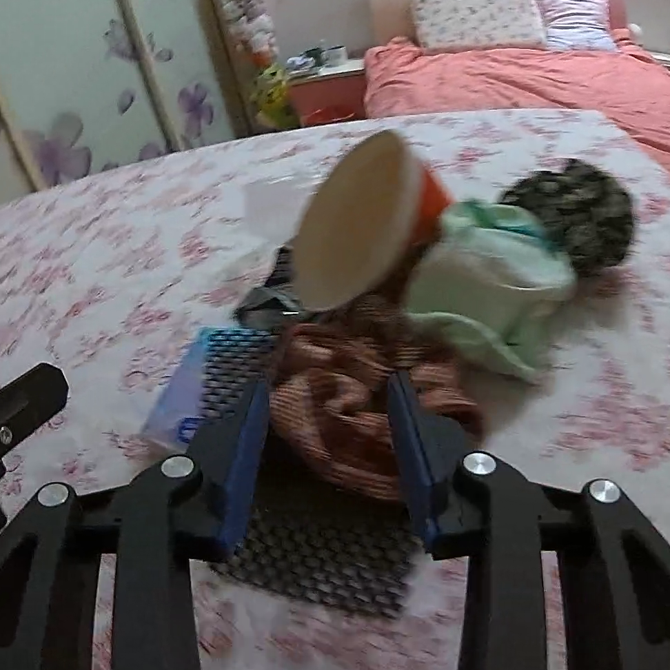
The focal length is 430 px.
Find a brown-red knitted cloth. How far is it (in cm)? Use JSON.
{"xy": [353, 418], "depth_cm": 13.6}
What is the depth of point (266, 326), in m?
0.22
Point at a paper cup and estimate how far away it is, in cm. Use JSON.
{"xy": [360, 225], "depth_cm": 17.9}
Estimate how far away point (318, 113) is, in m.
2.05
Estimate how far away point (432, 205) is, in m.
0.18
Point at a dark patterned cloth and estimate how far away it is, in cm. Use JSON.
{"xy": [573, 218], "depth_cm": 19.9}
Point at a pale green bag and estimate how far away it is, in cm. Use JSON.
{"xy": [498, 280], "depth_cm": 17.2}
